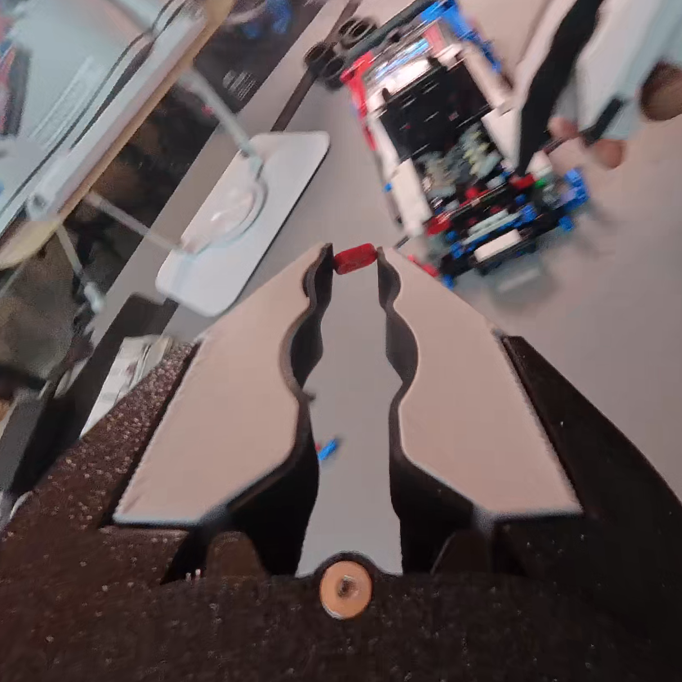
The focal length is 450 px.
In this photo, of the car at (454, 138) and the white stand at (243, 220), the one closer to the camera is the car.
In this image, the open instruction booklet at (4, 21) is behind the spot at pixel (557, 108) by roughly 129mm.
As the crow flies, the white stand at (243, 220) to the spot at pixel (287, 318) is 400mm.
The spot at pixel (670, 319) sits 213mm from the camera.
Of the spot at pixel (643, 470) and the spot at pixel (211, 301), the one sitting further away is the spot at pixel (211, 301).
Comparing the spot at pixel (591, 19) and the spot at pixel (560, 448), the smaller distance from the camera belongs to the spot at pixel (560, 448).
